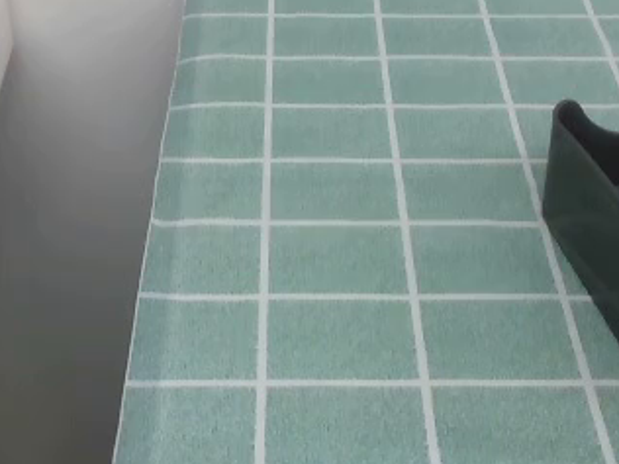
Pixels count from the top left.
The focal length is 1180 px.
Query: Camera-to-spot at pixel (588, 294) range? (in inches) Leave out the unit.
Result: 16.1
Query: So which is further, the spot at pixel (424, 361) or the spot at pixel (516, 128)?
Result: spot at pixel (516, 128)
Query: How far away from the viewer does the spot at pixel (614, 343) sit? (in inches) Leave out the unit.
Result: 15.3
